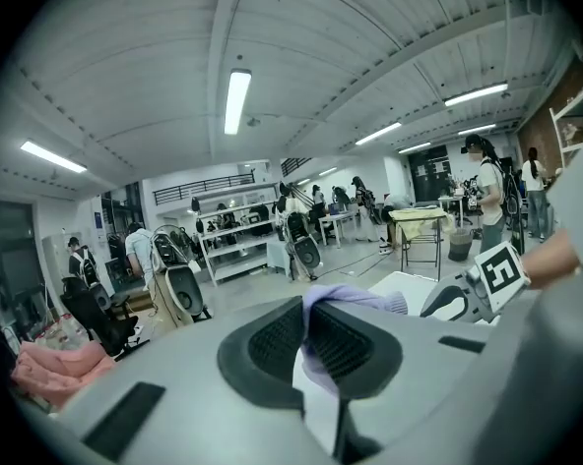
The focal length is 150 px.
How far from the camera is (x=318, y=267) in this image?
267.7 centimetres

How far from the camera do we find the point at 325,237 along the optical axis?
3995 millimetres

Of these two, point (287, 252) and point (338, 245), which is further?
point (338, 245)

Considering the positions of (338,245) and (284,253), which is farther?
(338,245)

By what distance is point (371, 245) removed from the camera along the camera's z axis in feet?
10.069

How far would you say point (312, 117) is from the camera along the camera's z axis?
2.379m

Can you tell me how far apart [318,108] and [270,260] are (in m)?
2.915

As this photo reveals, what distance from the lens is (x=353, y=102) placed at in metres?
1.951

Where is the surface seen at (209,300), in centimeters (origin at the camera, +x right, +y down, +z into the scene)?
(-139.5, 115.2, 226.1)

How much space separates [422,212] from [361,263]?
5.085 ft

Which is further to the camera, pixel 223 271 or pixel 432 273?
pixel 223 271

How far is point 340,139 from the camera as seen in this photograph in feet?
11.622

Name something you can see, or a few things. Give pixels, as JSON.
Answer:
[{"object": "purple fabric", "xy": [346, 298]}]

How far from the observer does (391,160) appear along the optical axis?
4.162 metres

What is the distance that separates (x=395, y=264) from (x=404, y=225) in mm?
1322

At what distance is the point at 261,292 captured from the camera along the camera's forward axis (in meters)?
2.270

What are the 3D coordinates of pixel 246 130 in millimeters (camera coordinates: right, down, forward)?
(-886, -1946, 2452)

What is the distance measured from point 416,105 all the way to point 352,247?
348.2 centimetres
